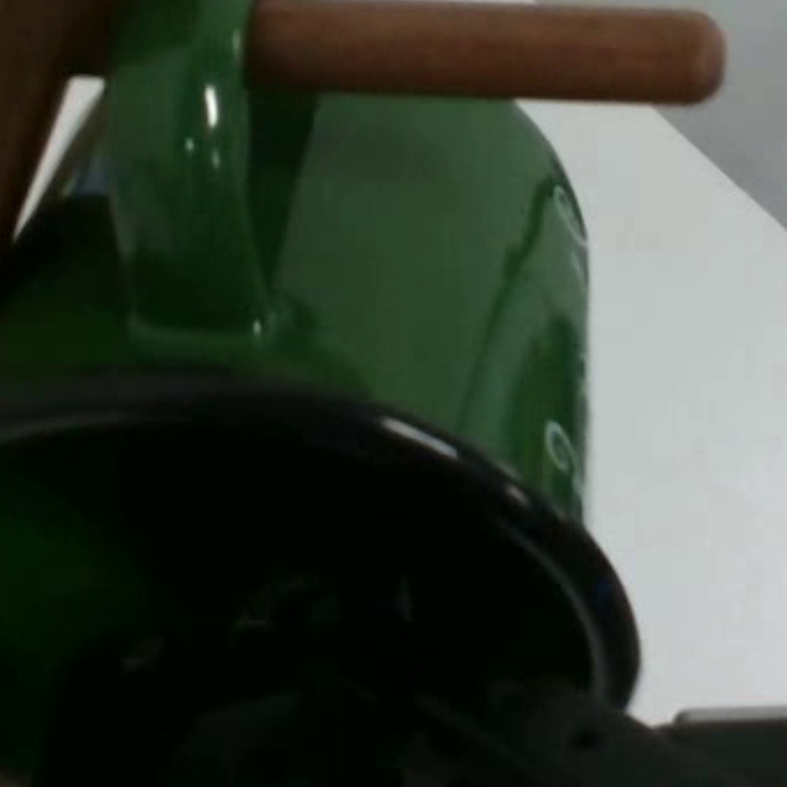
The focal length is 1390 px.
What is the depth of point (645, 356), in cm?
53.6
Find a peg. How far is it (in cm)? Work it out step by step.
Position in the image: (483, 49)
Edge pixels: (250, 39), (725, 60)
Span in the image = sqrt((725 - 250)**2 + (60 - 39)**2) = 475 px
Actual span ~ 4.8 cm
Distance from the camera = focal length * actual span / span in the image = 1390 * 4.8 / 475 = 14.0 cm
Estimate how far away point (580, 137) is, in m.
0.582
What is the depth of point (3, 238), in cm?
15.8
